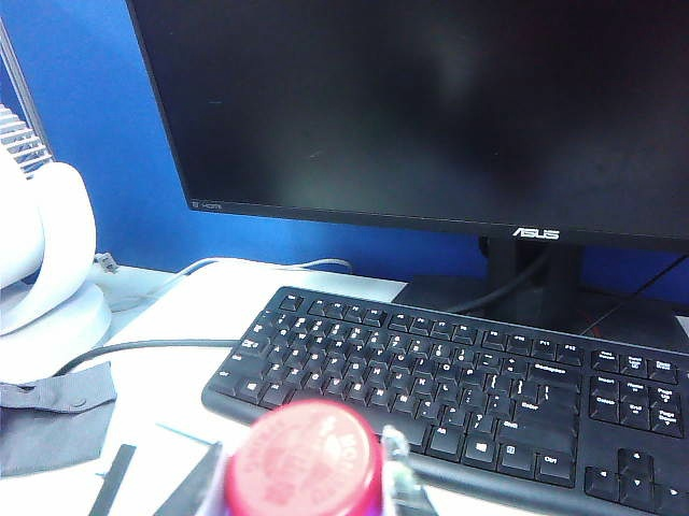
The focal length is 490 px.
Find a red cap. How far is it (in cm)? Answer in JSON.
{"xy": [309, 461], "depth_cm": 9.0}
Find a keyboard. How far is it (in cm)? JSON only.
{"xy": [530, 418], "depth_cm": 34.8}
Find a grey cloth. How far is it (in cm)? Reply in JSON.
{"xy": [54, 418], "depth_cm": 40.7}
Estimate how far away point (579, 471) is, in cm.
31.8
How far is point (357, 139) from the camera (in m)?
0.364
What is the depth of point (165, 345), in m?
0.494
